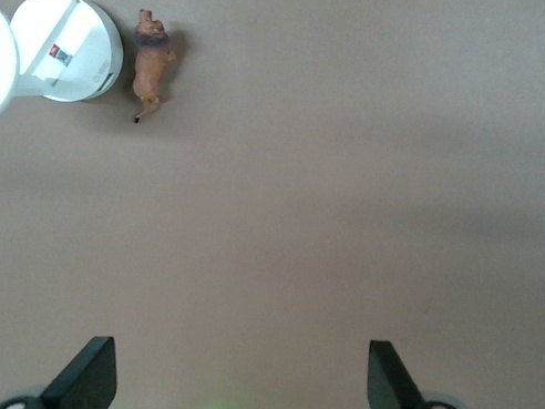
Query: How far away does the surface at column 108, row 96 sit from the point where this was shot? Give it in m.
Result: 0.524 meters.
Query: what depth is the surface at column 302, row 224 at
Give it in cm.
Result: 56.4 centimeters.
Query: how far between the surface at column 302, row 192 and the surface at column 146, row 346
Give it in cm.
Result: 32.6 centimeters.
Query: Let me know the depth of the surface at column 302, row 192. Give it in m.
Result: 0.551 meters.
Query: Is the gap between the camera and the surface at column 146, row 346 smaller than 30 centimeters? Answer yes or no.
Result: No.
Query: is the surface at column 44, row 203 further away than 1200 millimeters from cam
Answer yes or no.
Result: No.
